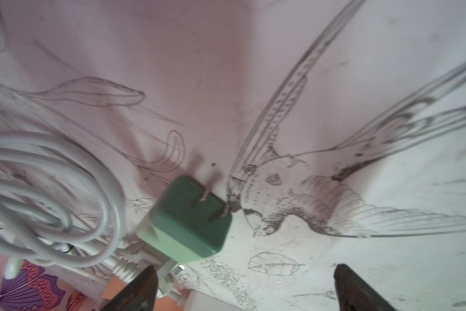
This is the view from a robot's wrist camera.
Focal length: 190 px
1. On which side, left or right, of the fingers is the green adapter at pixel (186,218)? Reply in plain English.
With respect to the fingers, the green adapter at pixel (186,218) is located on the left.
2. Which vertical way does the arm shift, in its camera's picture, to aim straight at the green adapter at pixel (186,218)? Reply in plain English.
Aiming the end effector at the green adapter at pixel (186,218) requires, in the camera image, a move up.
3. find the forward offset of the green adapter at pixel (186,218) from the fingertips along the gripper's axis
Reply in plain English.
The forward distance from the fingertips along the approach axis to the green adapter at pixel (186,218) is 1.6 centimetres.
